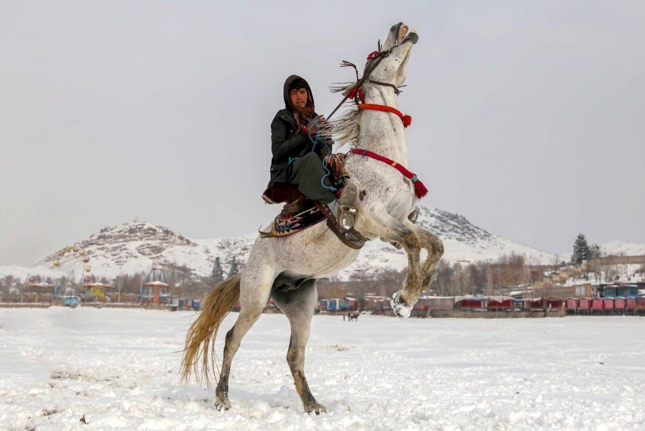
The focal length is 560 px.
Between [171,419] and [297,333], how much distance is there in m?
1.62

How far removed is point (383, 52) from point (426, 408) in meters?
3.93

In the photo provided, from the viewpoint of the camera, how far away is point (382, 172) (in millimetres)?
5160

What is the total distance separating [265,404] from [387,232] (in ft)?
8.02

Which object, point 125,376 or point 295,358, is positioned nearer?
point 295,358

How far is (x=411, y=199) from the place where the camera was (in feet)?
17.4

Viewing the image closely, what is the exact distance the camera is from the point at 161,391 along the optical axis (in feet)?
24.2

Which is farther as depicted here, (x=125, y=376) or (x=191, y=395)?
(x=125, y=376)

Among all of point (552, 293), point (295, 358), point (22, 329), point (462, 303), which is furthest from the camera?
point (552, 293)

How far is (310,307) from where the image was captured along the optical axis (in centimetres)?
630

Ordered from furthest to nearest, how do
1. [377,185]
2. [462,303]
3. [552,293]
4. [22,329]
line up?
[552,293] → [462,303] → [22,329] → [377,185]

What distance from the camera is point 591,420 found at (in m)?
5.28

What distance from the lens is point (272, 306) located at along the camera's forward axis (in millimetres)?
67562

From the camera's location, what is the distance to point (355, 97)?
5.72 meters

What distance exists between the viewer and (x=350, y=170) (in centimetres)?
534

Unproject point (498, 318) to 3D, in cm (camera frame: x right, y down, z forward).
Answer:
(1531, 899, 4847)

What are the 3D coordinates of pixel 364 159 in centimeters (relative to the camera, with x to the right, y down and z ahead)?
(40, -54, 532)

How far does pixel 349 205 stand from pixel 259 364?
25.0 ft

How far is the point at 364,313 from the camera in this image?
213 ft

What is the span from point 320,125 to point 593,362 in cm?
1090

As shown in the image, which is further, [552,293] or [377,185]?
[552,293]

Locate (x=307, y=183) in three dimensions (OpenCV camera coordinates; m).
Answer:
(-0.14, -0.31, 5.31)

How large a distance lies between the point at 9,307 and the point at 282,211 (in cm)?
6319
